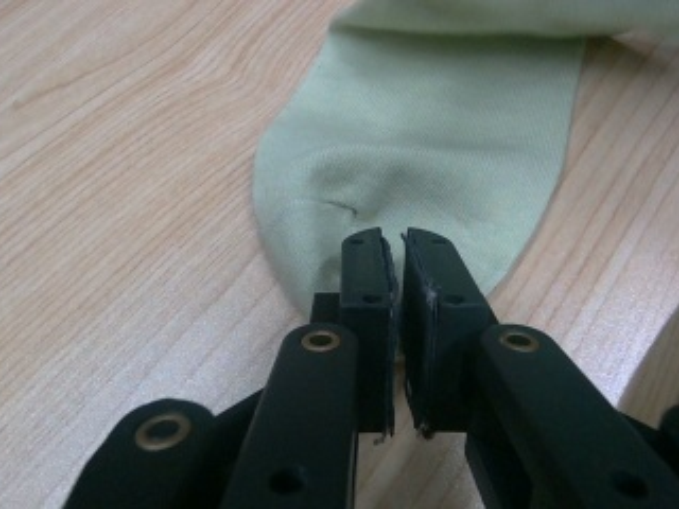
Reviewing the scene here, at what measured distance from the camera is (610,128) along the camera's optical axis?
0.423ft

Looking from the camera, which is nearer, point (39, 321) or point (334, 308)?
point (334, 308)

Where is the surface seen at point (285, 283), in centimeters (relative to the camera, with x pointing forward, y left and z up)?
(11.0, 1.3, -0.7)

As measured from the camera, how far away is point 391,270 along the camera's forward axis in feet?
0.277

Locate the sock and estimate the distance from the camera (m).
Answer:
(421, 136), 0.119 m

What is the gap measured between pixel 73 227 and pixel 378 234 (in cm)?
8.9

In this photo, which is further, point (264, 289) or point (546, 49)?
point (546, 49)

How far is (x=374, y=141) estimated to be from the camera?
0.115m

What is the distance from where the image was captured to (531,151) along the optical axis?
0.127m

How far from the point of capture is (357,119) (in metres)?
0.124

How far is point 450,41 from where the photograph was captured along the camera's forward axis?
0.448 ft

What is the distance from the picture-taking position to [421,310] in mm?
79

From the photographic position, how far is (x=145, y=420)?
0.060 m

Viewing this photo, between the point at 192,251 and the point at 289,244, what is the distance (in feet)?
0.113

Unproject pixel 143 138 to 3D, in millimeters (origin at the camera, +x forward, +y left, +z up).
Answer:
(141, 59, 35)

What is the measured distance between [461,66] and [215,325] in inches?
3.99

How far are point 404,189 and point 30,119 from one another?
0.124 m

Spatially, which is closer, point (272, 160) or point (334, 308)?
point (334, 308)
